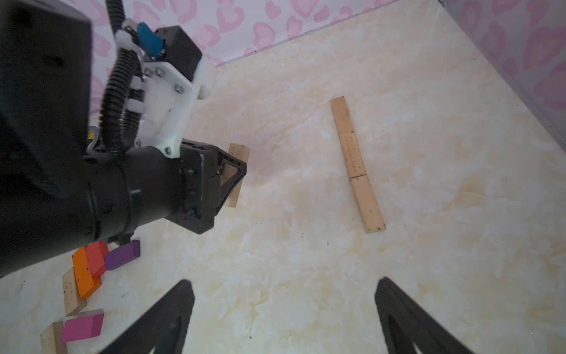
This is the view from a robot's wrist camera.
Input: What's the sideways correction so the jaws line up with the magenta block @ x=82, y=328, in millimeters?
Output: left 318 mm
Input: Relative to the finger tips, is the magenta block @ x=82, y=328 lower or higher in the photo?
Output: lower
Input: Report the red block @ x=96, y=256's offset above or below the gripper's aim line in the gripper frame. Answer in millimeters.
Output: down 195 mm
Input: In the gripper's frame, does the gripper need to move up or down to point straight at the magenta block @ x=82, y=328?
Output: down
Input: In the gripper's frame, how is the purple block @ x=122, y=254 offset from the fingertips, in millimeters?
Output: left 283 mm, down 183 mm, forward 192 mm
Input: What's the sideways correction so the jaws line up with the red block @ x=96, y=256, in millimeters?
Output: left 341 mm
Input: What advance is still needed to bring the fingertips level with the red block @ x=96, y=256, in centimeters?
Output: approx. 20 cm
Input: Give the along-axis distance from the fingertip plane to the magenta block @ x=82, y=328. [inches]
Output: approx. 5 in
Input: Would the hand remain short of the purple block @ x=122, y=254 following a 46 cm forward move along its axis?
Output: no
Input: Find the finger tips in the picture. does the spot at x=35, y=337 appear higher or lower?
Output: lower
